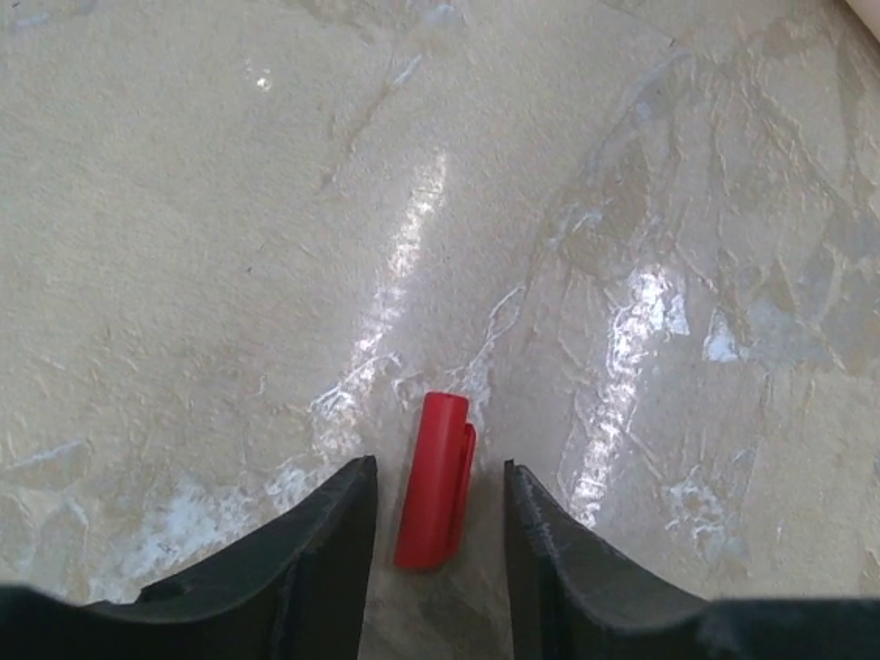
(1) Determine the physical width of the small red plastic pen cap. Report lengths in inches. Number only.
Solution: 0.6
(2) The length of the small red plastic pen cap is what? Report lengths in inches. Number only.
Solution: 1.7
(3) How much distance separates the camera from the small red plastic pen cap? Report lengths in inches. Number only.
Solution: 5.7
